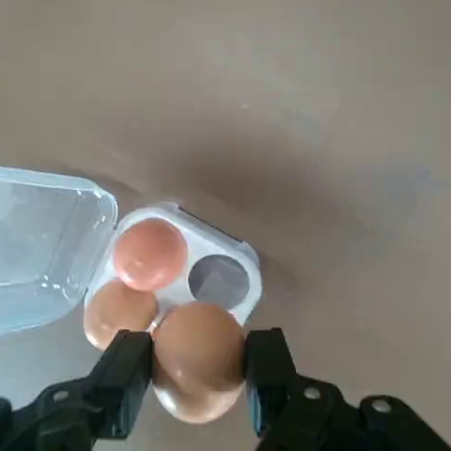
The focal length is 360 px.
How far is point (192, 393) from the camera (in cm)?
12.4
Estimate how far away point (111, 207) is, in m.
0.223
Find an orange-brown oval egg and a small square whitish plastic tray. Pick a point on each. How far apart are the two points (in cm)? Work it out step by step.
Orange-brown oval egg: at (150, 251), depth ≈ 21.3 cm
Small square whitish plastic tray: at (219, 274), depth ≈ 26.8 cm
Offset in the image plane ≈ 4.5 cm
Depth offset = 26.8 − 21.3 = 5.5 cm
Total distance = √(offset in the image plane² + depth offset²) = √(4.5² + 5.5²) = 7.1 cm
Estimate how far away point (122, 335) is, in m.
0.132
